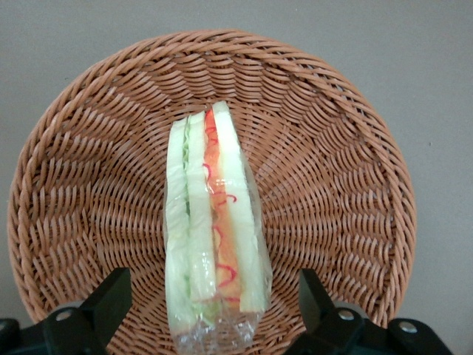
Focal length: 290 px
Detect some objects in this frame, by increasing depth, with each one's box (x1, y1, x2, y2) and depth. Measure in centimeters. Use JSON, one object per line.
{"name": "wrapped sandwich", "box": [164, 102, 272, 354], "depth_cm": 13.8}
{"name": "brown wicker basket", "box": [8, 30, 416, 354], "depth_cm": 24.5}

